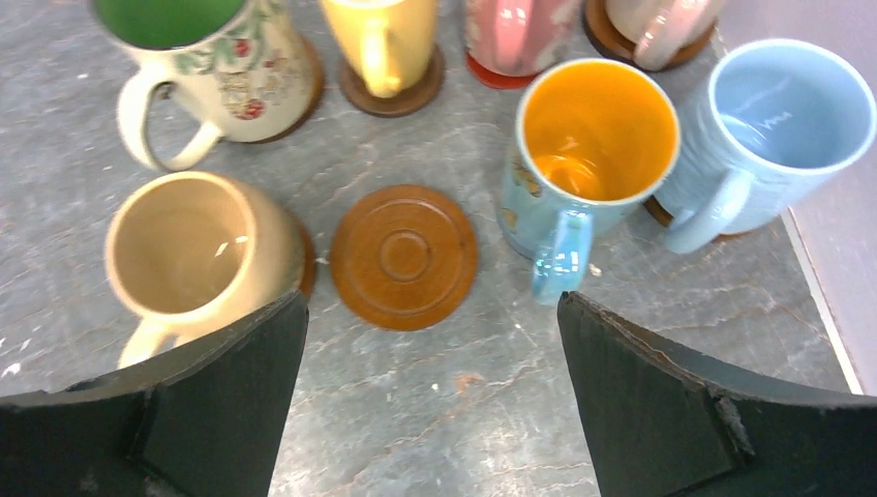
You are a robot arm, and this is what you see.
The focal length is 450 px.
Input: I'm curious how wide the bare brown coaster is. Give it in inches. Reply in plain English.
Output: Edge to edge, the bare brown coaster spans 4.3in.
Input: Length of the straight line joining the orange-lined blue cup near (595, 144) and the beige cup near (191, 244), in inches? Reply in plain English.
Output: The distance separating the orange-lined blue cup near (595, 144) and the beige cup near (191, 244) is roughly 11.2in.
